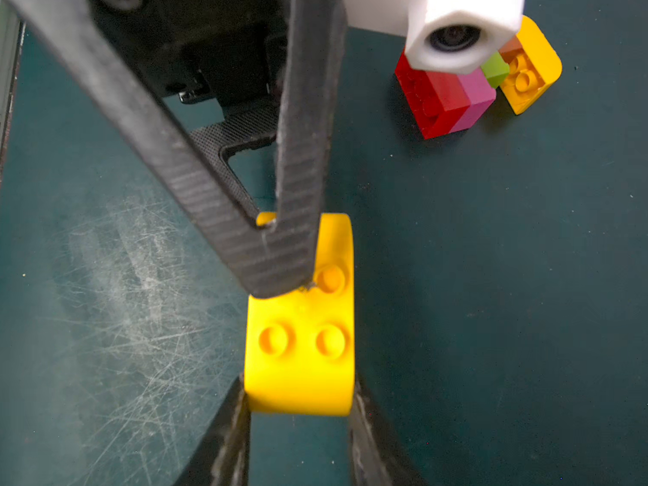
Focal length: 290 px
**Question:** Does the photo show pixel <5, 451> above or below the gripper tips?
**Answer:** below

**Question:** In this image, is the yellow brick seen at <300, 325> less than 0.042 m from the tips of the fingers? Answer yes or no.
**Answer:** yes

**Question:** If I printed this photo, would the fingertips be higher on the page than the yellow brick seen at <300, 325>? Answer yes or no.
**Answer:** no

